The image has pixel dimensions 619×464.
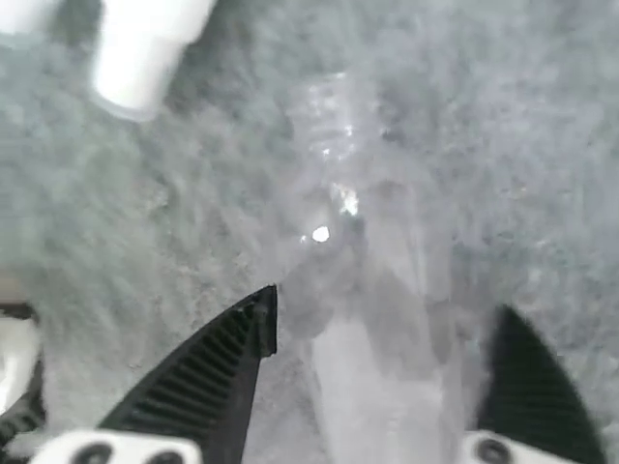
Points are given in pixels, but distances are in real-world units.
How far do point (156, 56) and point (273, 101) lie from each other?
0.031m

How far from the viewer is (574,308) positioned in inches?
4.99

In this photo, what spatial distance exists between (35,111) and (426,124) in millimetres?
116

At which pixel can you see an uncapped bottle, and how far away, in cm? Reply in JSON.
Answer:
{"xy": [338, 193], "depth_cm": 12.6}

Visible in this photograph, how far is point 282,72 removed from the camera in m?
0.114

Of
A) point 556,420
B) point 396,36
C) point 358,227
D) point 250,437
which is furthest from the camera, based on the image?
point 250,437

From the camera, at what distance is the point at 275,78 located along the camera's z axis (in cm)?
11.5

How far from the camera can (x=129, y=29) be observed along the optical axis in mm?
97

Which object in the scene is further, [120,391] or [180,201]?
[120,391]

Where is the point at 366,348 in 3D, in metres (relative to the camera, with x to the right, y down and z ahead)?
(0.015, 0.037, 0.138)

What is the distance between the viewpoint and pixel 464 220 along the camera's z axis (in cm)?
12.2

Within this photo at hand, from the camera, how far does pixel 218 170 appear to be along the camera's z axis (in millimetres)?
130

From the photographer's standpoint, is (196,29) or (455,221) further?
(455,221)

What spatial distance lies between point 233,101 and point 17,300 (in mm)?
124

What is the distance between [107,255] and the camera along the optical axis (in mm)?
152

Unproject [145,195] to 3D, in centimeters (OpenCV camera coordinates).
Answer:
(-5.5, -1.2, 13.8)

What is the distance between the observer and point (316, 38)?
0.109m

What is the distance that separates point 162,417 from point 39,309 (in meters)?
0.117
